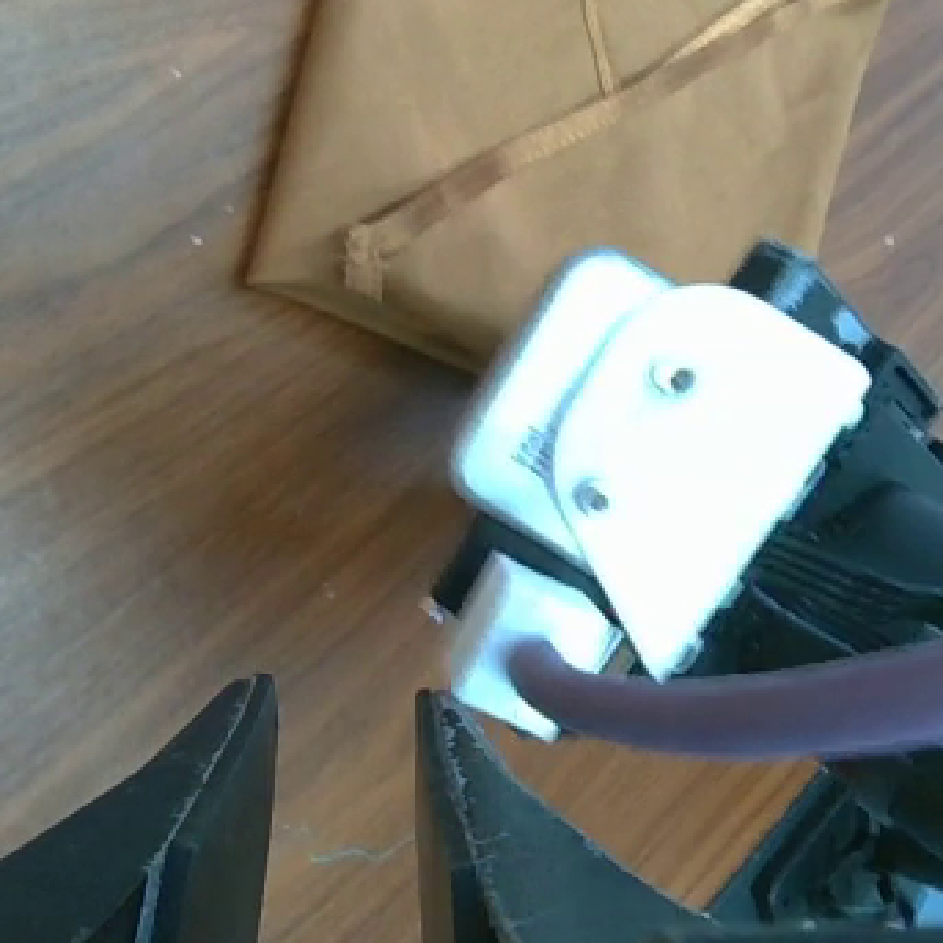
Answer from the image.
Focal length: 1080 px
### Distance from the end of the fingers to the rust-brown soft cloth napkin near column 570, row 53, please.
The Euclidean distance from the gripper fingertips to the rust-brown soft cloth napkin is 24.9 cm.

